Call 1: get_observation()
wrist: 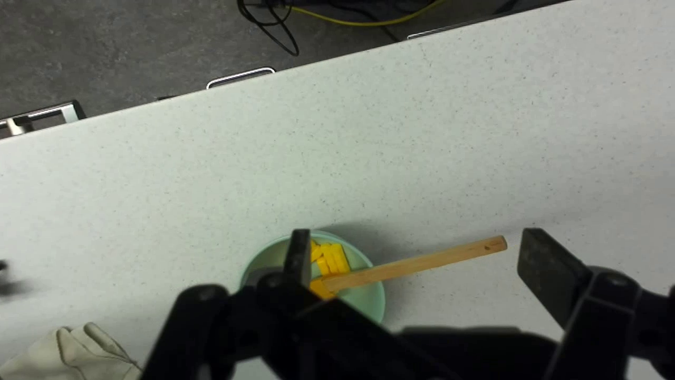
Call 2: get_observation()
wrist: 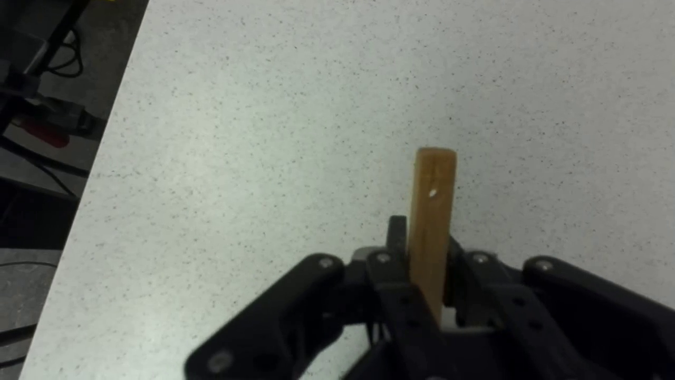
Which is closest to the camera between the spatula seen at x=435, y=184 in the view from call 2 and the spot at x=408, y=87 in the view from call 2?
The spatula seen at x=435, y=184 in the view from call 2
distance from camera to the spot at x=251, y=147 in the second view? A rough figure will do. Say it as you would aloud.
Two hundred eighty-two millimetres
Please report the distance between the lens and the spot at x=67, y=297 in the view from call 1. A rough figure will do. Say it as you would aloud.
Five hundred forty-one millimetres
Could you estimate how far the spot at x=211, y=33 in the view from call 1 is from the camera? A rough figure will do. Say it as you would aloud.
One thousand three hundred twelve millimetres
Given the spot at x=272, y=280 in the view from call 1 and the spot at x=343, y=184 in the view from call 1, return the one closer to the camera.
The spot at x=272, y=280 in the view from call 1
